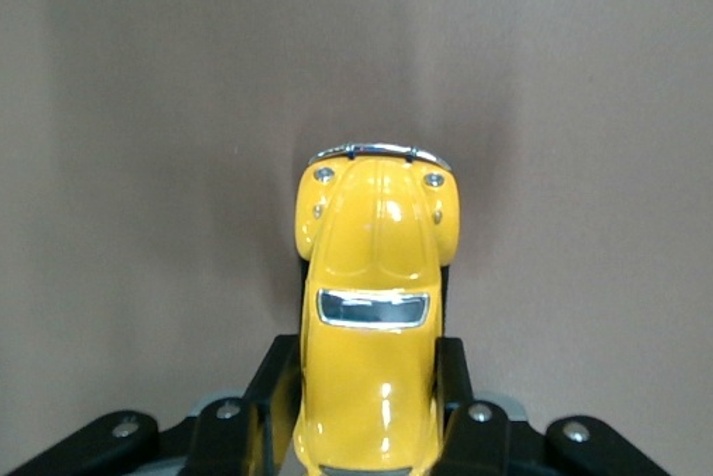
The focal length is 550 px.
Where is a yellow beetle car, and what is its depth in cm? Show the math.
Location: (377, 213)
Edges: (302, 321), (442, 322)
Size in the image = sqrt((442 - 302)^2 + (322 - 321)^2) = 140 px
Actual size: about 3.8 cm
Depth = focal length * actual size / size in the image = 550 * 3.8 / 140 = 14.9 cm
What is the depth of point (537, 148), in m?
0.168
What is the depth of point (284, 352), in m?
0.146
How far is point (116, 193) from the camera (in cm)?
16.4
